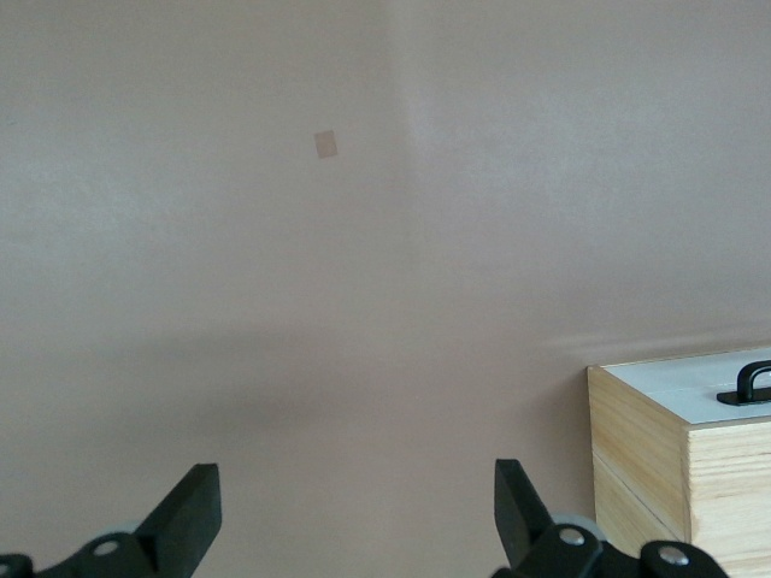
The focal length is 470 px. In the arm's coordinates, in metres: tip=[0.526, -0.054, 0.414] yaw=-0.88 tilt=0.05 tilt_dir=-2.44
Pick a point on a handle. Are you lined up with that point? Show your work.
Handle: at (752, 382)
Where the gripper would land: (381, 297)
Offset right in the picture ≈ 0.348 m
Offset up in the picture ≈ -0.063 m
Picture right, in the arm's axes = (cos(yaw), sin(yaw)) = (cos(-0.88), sin(-0.88)) = (0.637, -0.771)
Picture up, in the arm's axes = (-sin(yaw), cos(yaw)) = (0.771, 0.637)
Move = offset right × picture right + offset up × picture up = 0.348 × (0.637, -0.771) + (-0.063) × (0.771, 0.637) = (0.173, -0.308) m
New position = tip + move = (0.526, -0.054) + (0.173, -0.308) = (0.699, -0.362) m
Length of the move = √(0.173² + (-0.308)²) = 0.353 m
Lined up (within 0.02 m)? 0.353 ≥ 0.02, so no
